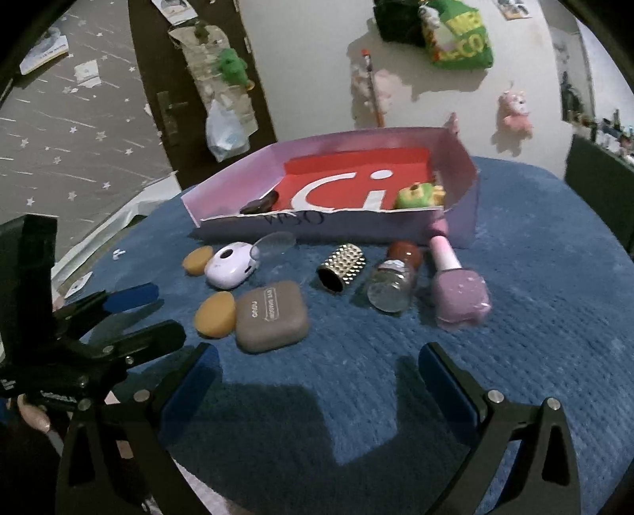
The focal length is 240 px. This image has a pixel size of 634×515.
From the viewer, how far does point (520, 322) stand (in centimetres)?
11.2

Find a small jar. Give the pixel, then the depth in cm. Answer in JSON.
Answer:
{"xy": [392, 281], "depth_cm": 13.5}

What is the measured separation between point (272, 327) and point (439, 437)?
110 millimetres

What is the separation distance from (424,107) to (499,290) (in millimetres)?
1258

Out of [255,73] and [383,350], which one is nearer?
[383,350]

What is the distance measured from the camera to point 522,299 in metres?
0.122

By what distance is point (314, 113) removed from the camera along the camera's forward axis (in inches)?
46.87

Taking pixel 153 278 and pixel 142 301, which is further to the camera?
pixel 153 278

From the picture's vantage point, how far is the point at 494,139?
2.865 ft

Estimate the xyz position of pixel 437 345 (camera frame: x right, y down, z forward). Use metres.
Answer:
(0.055, 0.032, 0.098)

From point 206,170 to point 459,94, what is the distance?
1.296 m

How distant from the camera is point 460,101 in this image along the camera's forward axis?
2.714 feet

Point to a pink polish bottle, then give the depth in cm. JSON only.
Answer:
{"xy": [456, 293], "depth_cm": 12.4}

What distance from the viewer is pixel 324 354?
0.138 meters

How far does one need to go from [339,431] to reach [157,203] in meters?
0.892

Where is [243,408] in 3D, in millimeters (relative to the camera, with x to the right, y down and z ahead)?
(-42, 76, 120)

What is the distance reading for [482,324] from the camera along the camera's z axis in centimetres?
12.2

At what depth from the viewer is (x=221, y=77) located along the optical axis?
820mm

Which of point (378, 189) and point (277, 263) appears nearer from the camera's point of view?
point (277, 263)
